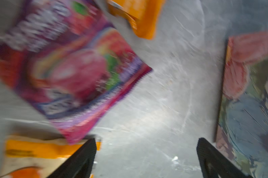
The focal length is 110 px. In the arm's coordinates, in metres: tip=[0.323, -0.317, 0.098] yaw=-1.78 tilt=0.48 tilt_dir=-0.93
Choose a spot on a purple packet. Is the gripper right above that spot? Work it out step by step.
Purple packet: pixel (73, 64)
Going straight down, the gripper lands at: (127, 109)
Gap right in the picture: about -0.059 m
Gap up in the picture: about 0.062 m
Picture right, in the arm's axes = (cos(yaw), sin(yaw)) = (cos(-1.78), sin(-1.78)) = (-0.208, -0.978)
Picture up, in the arm's axes = (-sin(yaw), cos(yaw)) = (0.978, -0.208)
Move = gap right * picture right + gap up * picture up = -0.059 * (-0.208, -0.978) + 0.062 * (0.978, -0.208) = (0.073, 0.045) m
Goal = tip + move = (0.323, -0.317) + (0.073, 0.045) = (0.396, -0.272) m
Length of the move = sqrt(0.073^2 + 0.045^2) = 0.086 m
Lined up (within 0.02 m)? 0.086 >= 0.02, so no
